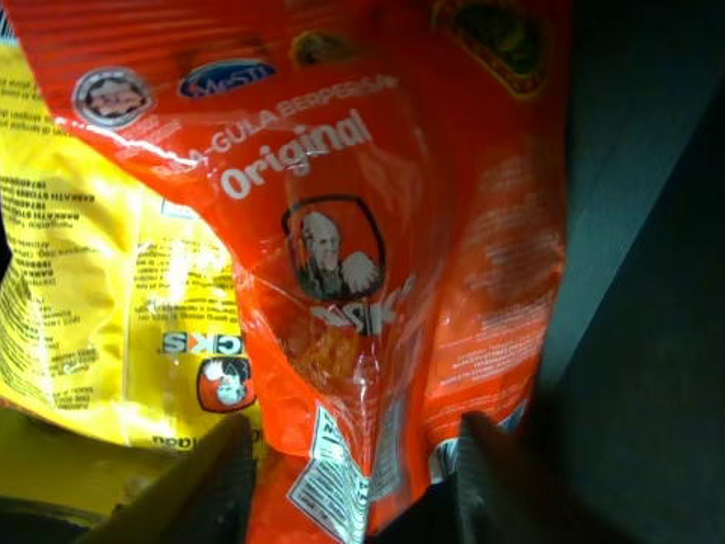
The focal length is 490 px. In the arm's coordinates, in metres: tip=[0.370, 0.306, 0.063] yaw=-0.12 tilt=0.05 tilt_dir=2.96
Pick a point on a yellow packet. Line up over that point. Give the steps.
Yellow packet: pixel (114, 354)
Where the gripper would land: (348, 449)
Offset right in the image ≈ -0.060 m
Offset up in the image ≈ 0.001 m
Image right, in the arm's axes = (cos(yaw), sin(yaw)) = (cos(-0.12), sin(-0.12)) = (0.993, -0.120)
Image up, in the arm's axes = (-sin(yaw), cos(yaw)) = (0.120, 0.993)
Move = offset right · image right + offset up · image up = -0.060 · (0.993, -0.120) + 0.001 · (0.120, 0.993) = (-0.059, 0.008) m
Target = tip + move = (0.370, 0.306) + (-0.059, 0.008) = (0.311, 0.314) m
Distance to move = √((-0.059)² + 0.008²) = 0.060 m
Lined up before moving (within 0.02 m)? 0.060 ≥ 0.02, so no
